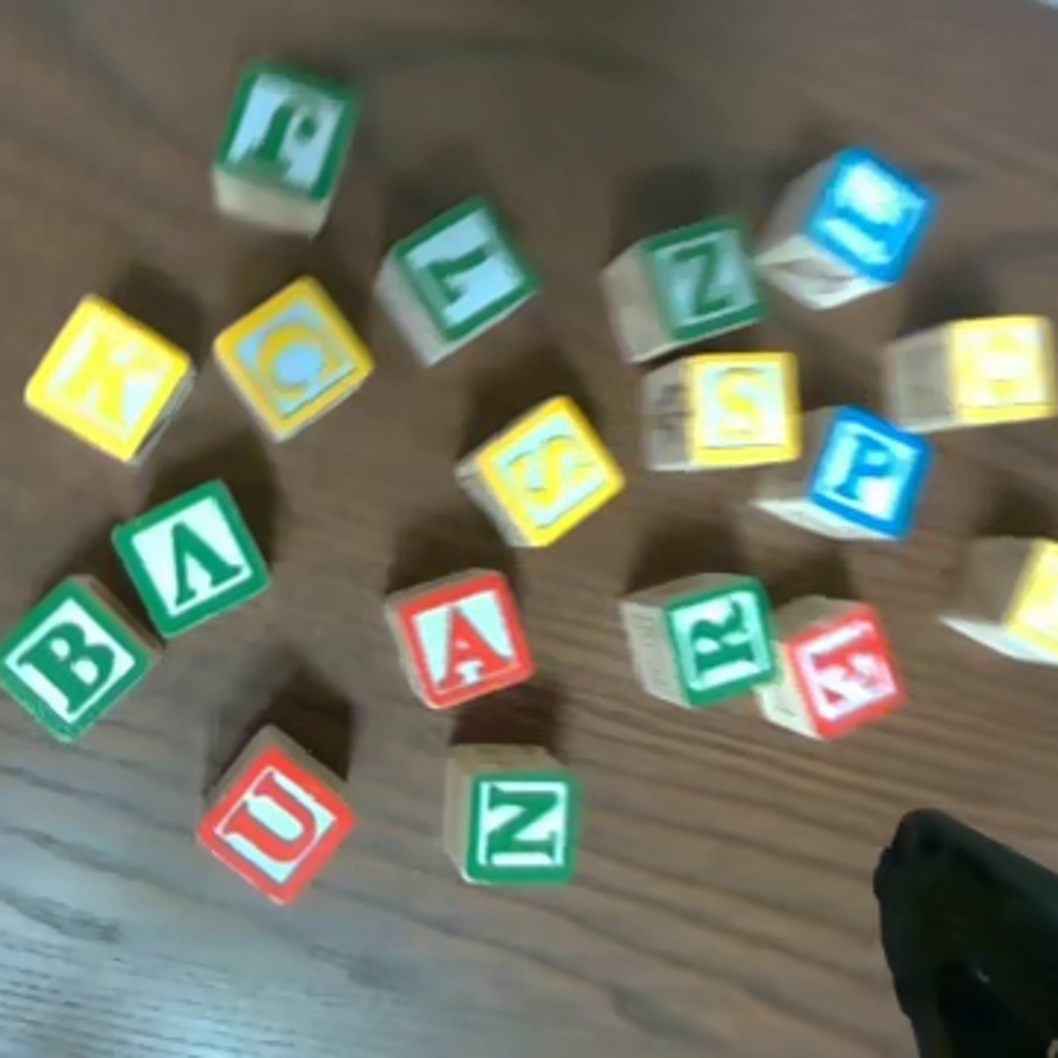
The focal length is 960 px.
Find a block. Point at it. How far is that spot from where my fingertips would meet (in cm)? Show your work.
Where the fingertips would meet: pixel (400, 868), depth ≈ 9.5 cm
Block: pixel (189, 553), depth ≈ 23.8 cm
Ahead = object depth − fingertip depth = 23.8 − 9.5 = 14.3 cm
Right of the fingertips ≈ -5.4 cm
Down from the fingertips ≈ -2.8 cm
Distance = √(ahead² + right² + down²) = √(14.3² + (-5.4)² + (-2.8)²) = 15.5 cm
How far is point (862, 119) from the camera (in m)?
0.299
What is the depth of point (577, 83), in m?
0.285
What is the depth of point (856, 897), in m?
0.298
